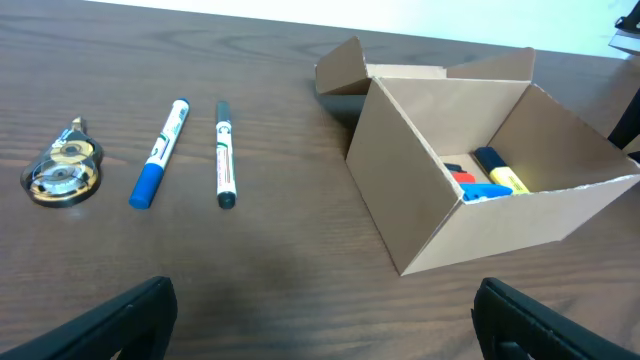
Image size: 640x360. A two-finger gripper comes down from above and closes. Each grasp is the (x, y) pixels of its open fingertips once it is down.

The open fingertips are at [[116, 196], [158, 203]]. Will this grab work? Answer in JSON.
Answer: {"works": false, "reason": "off_balance"}

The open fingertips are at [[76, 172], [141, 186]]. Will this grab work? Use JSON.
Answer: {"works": false, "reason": "finger_hits_object"}

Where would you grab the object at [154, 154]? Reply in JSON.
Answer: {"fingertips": [[146, 147], [185, 152]]}

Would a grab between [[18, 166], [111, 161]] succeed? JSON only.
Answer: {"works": true}

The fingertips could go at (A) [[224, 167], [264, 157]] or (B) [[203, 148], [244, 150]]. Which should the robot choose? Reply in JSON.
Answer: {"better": "B", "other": "finger_hits_object"}

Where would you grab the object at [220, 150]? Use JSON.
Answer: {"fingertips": [[205, 150], [242, 150]]}

